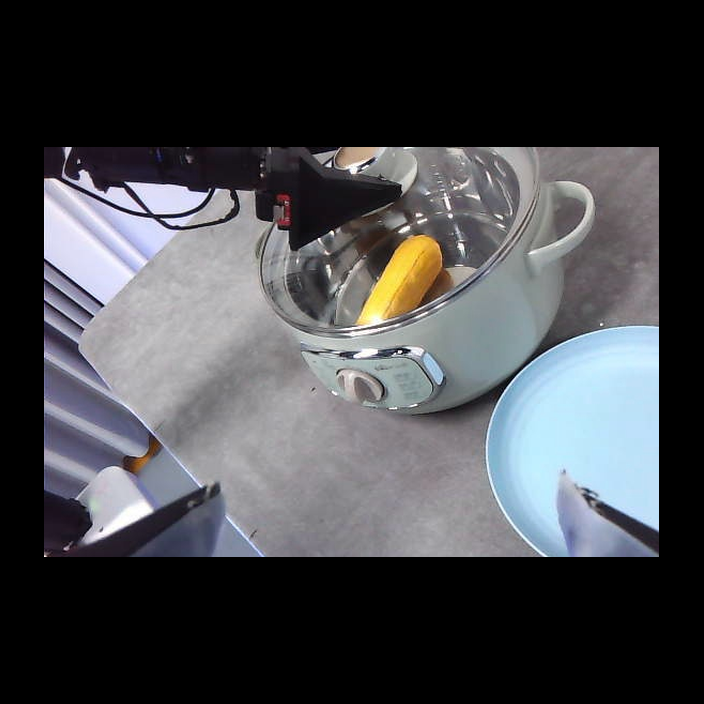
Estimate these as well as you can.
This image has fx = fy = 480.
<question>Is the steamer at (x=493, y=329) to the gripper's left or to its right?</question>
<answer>right</answer>
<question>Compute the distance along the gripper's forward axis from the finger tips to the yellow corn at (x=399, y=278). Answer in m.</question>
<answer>0.317</answer>
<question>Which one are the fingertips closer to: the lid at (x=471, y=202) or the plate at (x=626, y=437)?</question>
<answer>plate</answer>
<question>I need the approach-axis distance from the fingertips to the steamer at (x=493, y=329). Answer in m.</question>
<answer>0.232</answer>
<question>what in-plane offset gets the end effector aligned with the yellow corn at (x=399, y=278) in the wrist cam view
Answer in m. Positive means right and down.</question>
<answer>[0.005, -0.021]</answer>
